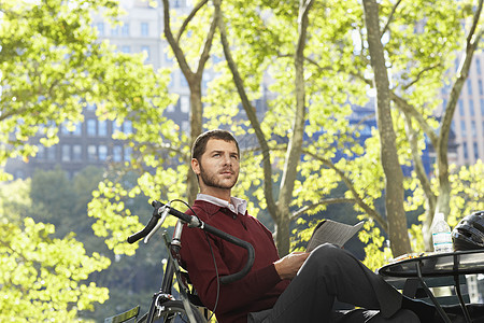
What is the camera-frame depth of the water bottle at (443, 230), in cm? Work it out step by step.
Edge pixels: (439, 212), (443, 252)
Physical size across the line of sight ~ 20.7 cm
Size in the image = sqrt((443 - 439)**2 + (252 - 212)**2) = 40 px
Focal length ~ 700 px
Depth = focal length * physical size / size in the image = 700 * 20.7 / 40 = 362.2 cm
